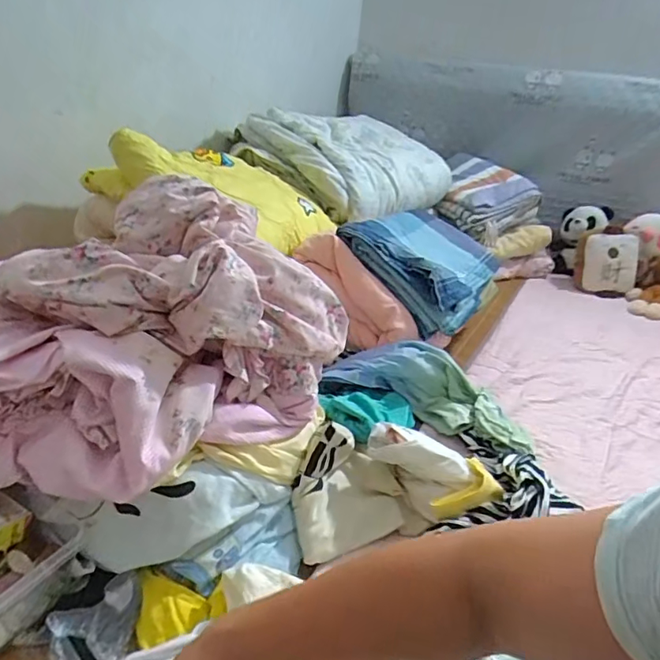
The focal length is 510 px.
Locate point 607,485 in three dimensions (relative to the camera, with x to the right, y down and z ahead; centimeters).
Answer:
(44.3, 24.8, 81.5)

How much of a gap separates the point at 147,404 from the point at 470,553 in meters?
0.344

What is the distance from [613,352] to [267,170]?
0.935 m

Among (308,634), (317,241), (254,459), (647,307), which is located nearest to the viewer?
(308,634)

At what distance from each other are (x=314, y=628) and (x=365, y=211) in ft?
3.360

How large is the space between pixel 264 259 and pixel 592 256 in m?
1.283

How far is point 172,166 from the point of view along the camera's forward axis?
0.892 m

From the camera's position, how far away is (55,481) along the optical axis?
0.521 m

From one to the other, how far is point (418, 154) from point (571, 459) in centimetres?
92.6

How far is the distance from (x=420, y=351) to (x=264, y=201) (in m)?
0.408

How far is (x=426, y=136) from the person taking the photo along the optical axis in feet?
6.428

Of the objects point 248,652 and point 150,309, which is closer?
point 248,652

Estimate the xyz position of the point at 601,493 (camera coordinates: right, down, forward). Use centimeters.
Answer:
(42.7, 25.6, 80.1)

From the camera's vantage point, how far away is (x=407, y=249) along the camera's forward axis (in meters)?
1.014

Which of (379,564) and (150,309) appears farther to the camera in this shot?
(150,309)

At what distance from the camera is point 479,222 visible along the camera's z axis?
1513mm

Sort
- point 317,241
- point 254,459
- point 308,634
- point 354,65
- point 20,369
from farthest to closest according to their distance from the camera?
point 354,65
point 317,241
point 254,459
point 20,369
point 308,634

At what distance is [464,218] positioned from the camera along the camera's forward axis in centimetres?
148.1

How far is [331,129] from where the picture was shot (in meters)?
1.382

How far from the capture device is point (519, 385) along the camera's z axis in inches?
42.10

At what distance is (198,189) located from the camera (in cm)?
67.6

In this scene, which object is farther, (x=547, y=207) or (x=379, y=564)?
(x=547, y=207)

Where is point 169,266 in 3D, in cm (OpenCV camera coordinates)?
(-18.7, -7.4, 59.5)
